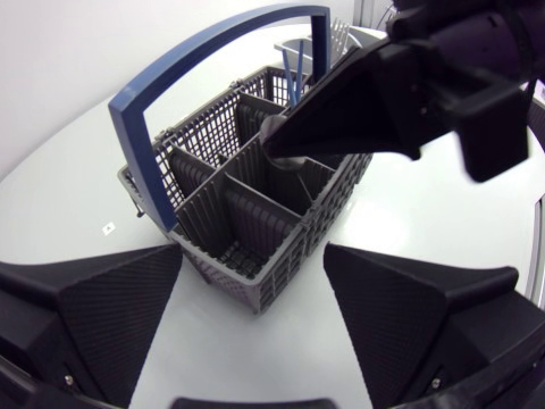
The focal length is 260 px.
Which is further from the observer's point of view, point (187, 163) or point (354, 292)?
point (187, 163)

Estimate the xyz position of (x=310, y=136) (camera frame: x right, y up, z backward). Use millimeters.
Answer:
(19, 32, -120)

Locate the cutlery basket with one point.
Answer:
[328, 220]

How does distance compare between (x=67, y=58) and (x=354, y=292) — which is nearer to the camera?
(x=354, y=292)

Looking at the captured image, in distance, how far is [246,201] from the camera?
0.196 m

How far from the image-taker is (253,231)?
21.6 centimetres

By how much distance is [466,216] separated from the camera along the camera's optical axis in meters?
0.288

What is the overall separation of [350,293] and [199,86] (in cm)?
51.0

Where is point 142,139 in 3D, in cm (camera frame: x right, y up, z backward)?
(-6.1, 3.0, -10.7)

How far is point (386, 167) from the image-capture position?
1.114 ft

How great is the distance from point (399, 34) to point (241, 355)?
0.264 metres

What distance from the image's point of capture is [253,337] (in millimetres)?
223

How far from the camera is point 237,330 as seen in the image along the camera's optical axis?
0.228 meters

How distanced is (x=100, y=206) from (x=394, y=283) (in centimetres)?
37.5

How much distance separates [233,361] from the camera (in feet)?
0.686

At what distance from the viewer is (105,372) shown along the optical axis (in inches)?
1.93

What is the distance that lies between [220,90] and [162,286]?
18.08 inches

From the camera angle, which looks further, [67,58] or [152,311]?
[67,58]
